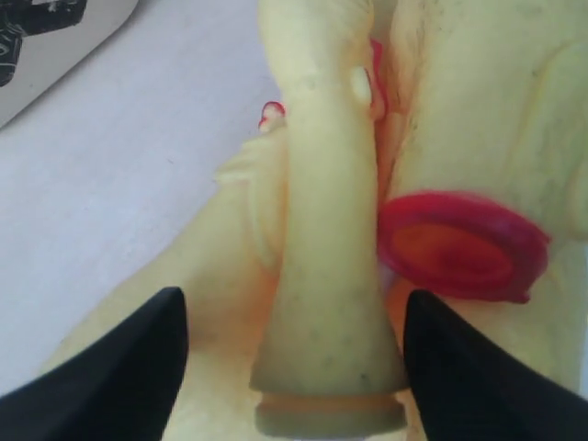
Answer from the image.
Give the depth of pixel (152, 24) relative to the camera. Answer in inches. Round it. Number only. 9
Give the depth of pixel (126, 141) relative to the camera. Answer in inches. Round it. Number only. 9
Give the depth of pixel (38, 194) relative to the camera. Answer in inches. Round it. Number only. 9
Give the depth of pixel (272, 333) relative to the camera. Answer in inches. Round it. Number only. 4
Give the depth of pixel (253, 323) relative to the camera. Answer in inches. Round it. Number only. 5
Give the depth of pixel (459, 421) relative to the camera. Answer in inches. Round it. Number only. 3
